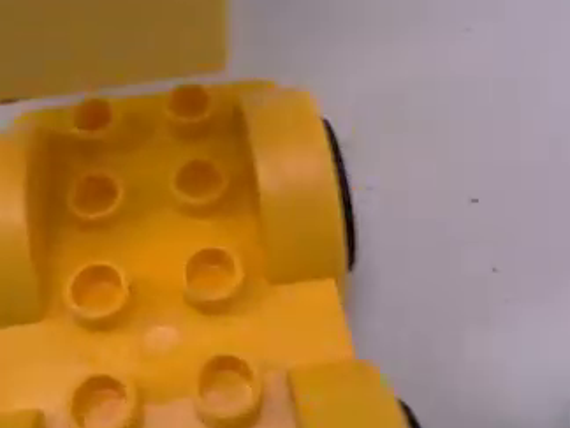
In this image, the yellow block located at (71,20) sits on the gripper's left.
